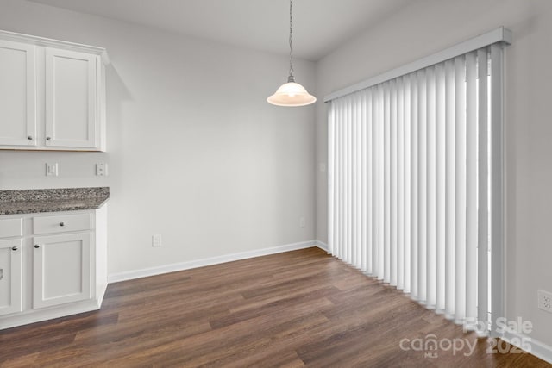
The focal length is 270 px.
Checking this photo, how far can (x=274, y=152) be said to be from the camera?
3.76 metres

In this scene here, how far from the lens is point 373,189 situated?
116 inches

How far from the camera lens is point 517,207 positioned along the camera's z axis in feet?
6.00

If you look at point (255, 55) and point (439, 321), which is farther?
point (255, 55)

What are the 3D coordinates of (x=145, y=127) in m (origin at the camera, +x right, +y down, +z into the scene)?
(-1.47, -0.63, 2.99)

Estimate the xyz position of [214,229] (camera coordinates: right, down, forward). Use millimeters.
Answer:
(-787, 583, 3396)

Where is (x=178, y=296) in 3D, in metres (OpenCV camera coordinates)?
(-0.94, 1.09, 2.56)

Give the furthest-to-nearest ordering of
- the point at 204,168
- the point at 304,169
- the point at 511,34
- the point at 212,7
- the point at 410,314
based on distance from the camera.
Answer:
the point at 304,169
the point at 204,168
the point at 212,7
the point at 410,314
the point at 511,34

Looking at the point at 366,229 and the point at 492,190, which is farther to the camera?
the point at 366,229

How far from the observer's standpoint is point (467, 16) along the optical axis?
82.2 inches

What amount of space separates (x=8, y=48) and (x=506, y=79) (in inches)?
154

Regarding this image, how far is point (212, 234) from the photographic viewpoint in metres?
3.39

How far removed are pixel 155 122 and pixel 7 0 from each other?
5.25 feet

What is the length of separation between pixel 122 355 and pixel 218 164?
2162mm

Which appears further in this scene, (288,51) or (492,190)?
(288,51)

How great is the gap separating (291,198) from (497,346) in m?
2.61

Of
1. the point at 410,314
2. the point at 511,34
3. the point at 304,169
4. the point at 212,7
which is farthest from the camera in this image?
the point at 304,169

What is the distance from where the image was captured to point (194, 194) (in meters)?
3.27

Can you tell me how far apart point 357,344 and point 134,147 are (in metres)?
2.84

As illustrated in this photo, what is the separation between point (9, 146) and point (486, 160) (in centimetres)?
383

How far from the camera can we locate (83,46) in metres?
2.44

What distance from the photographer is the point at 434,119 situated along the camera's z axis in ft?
7.61

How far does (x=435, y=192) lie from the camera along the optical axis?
229 centimetres
